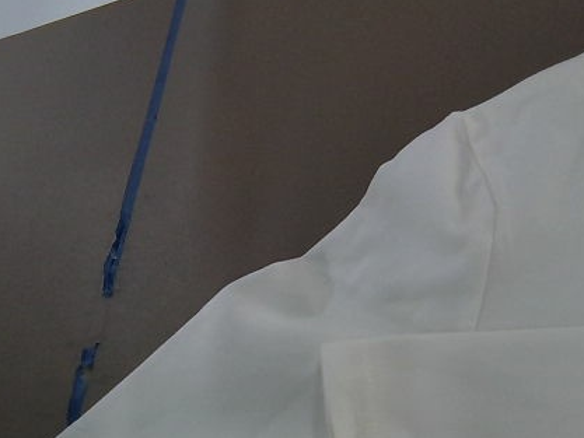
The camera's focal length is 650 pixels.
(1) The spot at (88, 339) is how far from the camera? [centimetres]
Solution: I'd say 35.2 cm.
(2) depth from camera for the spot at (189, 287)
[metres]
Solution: That's 0.341 m.
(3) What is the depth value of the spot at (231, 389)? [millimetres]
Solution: Around 299 mm.
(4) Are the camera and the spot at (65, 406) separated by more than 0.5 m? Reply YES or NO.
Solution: NO
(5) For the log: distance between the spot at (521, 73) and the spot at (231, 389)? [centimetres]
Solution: Close to 20.6 cm.
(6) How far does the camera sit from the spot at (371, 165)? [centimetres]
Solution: The camera is 33.3 cm from the spot at (371, 165).
